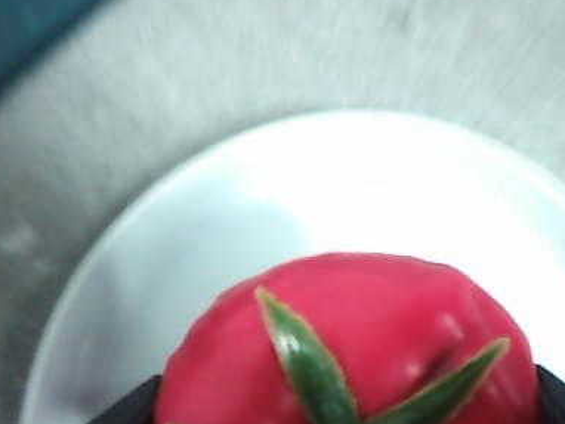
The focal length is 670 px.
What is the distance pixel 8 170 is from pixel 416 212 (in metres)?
0.125

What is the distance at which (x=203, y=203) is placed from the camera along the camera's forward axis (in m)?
0.205

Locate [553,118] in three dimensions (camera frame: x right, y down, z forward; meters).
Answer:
(0.100, -0.035, 0.241)

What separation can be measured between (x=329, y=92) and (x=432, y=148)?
1.65 inches

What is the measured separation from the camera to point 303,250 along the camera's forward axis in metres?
0.210

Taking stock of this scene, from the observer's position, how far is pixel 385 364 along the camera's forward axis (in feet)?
0.346

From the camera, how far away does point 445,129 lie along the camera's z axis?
0.698 feet

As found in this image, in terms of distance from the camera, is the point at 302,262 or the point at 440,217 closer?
the point at 302,262

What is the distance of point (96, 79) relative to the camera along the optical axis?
0.222 metres

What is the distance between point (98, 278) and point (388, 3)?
0.462 ft

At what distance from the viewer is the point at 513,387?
106 mm

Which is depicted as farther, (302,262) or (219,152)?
(219,152)

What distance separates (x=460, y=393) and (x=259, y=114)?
0.466ft

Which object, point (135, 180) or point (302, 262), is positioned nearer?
point (302, 262)

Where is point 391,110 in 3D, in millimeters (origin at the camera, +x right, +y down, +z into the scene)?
(38, -36, 233)

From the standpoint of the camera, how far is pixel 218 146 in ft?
0.668

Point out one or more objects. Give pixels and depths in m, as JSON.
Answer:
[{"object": "tomato", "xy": [349, 423], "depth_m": 0.103}, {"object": "plate", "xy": [355, 191], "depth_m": 0.216}]

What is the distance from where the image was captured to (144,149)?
21.7cm
